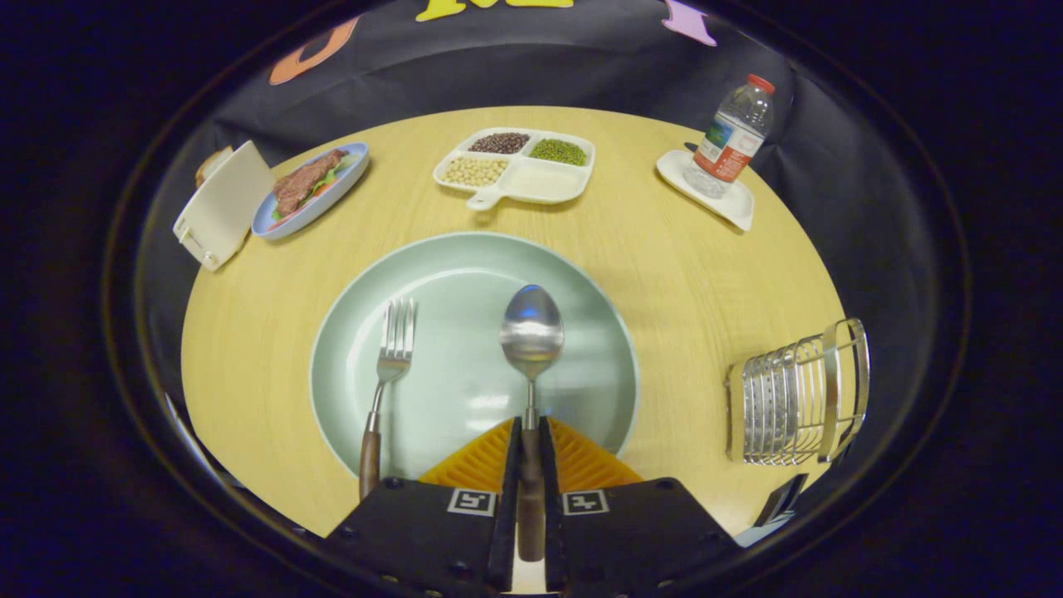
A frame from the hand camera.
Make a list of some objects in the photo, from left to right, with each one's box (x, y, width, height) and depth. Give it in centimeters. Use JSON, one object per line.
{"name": "light green plate", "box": [310, 233, 329, 245], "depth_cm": 15.5}
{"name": "metal fork", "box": [359, 298, 58, 202], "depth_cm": 15.5}
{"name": "white divided tray", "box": [433, 127, 162, 84], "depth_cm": 23.9}
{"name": "white divided tray", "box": [656, 150, 98, 81], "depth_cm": 26.3}

